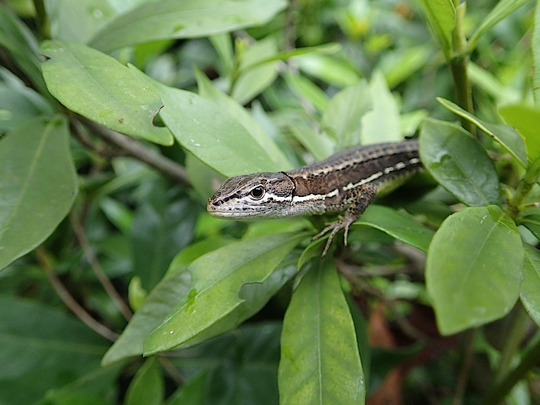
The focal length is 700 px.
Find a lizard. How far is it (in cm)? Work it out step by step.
Pixel: (318, 187)
Edges: (208, 211), (420, 164)
Apparent size = √((420 − 208)² + (211 − 164)²) = 217 px
Real size ≈ 4.1 cm
Distance from the camera = focal length × real size ÷ apparent size = 700 × 4.1 ÷ 217 = 13.2 cm
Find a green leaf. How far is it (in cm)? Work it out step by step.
Pixel: (221, 287)
Edges: (145, 351), (303, 235)
Apparent size = √((303 − 145)² + (351 − 235)²) = 196 px
Real size ≈ 3.0 cm
Distance from the camera = focal length × real size ÷ apparent size = 700 × 3.0 ÷ 196 = 10.7 cm
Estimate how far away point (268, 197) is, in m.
0.126
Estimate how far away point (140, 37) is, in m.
0.126
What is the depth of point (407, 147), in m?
0.141
